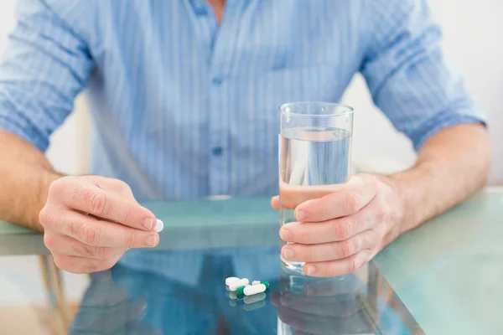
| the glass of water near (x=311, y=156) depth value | 77 centimetres |
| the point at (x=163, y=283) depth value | 78 centimetres |
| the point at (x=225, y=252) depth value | 84 centimetres |
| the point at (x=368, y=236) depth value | 81 centimetres |
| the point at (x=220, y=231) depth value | 89 centimetres |
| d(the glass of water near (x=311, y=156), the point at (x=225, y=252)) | 14 centimetres |
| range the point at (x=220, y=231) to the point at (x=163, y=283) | 12 centimetres |
